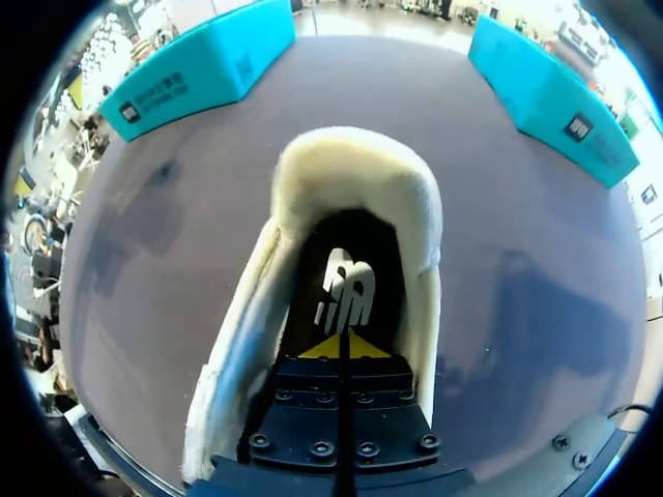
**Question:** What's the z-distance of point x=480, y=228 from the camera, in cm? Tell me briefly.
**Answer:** The camera is separated from point x=480, y=228 by 16.4 centimetres.

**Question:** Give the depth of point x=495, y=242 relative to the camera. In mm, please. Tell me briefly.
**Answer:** Looking through the camera, point x=495, y=242 is about 160 millimetres away.

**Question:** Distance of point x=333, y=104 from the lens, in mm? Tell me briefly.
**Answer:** The camera sees point x=333, y=104 at a depth of 214 millimetres.

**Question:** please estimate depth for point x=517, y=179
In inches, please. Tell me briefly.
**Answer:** The distance between the lens and point x=517, y=179 is 7.1 inches.

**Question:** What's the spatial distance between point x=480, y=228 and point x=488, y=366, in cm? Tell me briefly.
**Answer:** The real-world distance between point x=480, y=228 and point x=488, y=366 is approximately 11.7 centimetres.

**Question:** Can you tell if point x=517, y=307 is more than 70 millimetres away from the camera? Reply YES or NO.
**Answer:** YES

